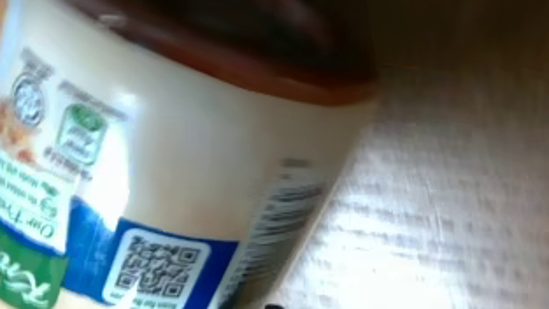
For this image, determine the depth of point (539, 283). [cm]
About 12.9 cm.
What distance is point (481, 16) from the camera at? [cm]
Maybe 11.6 cm.
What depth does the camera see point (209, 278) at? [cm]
Looks like 9.0 cm.
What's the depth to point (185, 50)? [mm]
I'd say 76 mm.
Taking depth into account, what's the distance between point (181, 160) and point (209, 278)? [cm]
That's roughly 2.2 cm.
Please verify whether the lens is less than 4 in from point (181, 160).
yep
